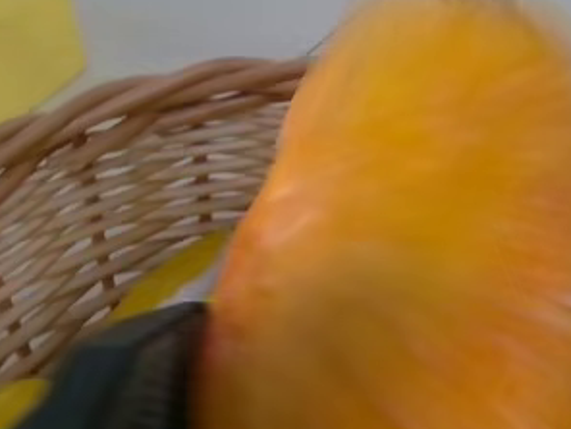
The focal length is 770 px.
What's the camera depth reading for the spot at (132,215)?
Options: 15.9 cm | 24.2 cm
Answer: 24.2 cm
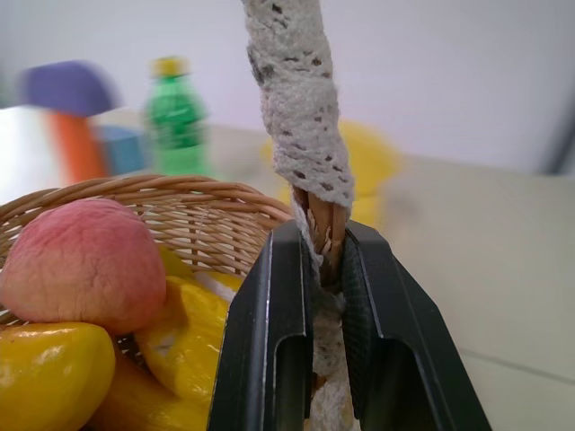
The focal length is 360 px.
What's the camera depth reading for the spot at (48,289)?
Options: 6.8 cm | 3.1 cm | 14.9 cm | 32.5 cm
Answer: 14.9 cm
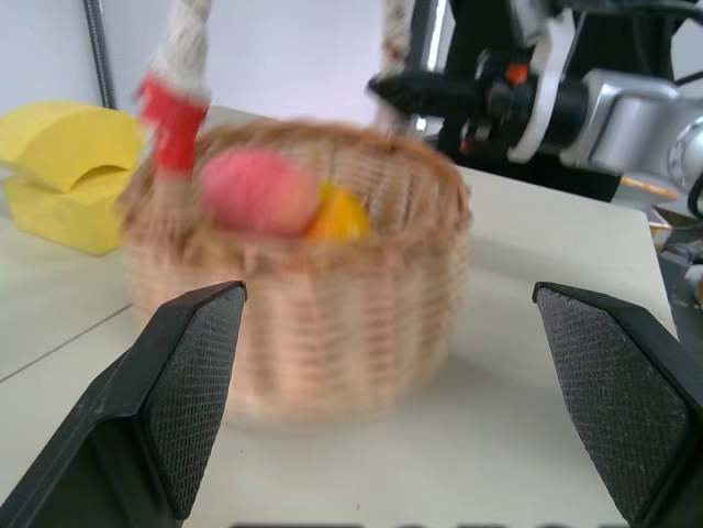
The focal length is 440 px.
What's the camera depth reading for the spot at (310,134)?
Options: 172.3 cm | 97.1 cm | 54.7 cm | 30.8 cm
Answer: 30.8 cm
